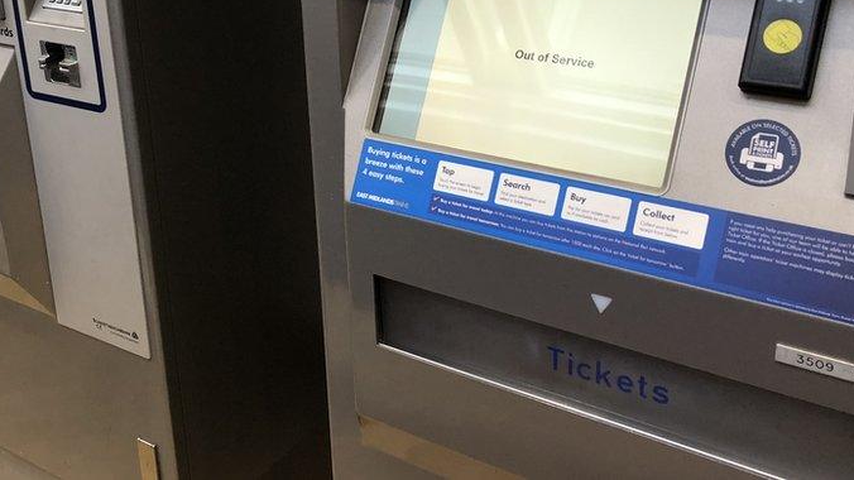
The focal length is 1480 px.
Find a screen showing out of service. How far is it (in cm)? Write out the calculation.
Position in the image: (548, 51)
Endpoints: (392, 53), (692, 51)
Span in the image = sqrt((692 - 392)**2 + (53 - 51)**2) = 300 px
Actual span ~ 30.1 cm
Depth = focal length * actual span / span in the image = 1480 * 30.1 / 300 = 148.5 cm
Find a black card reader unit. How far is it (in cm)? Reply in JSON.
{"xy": [785, 41], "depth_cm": 134.7}
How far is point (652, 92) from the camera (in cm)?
142.8
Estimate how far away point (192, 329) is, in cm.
199.4
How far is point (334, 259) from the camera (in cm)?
165.2
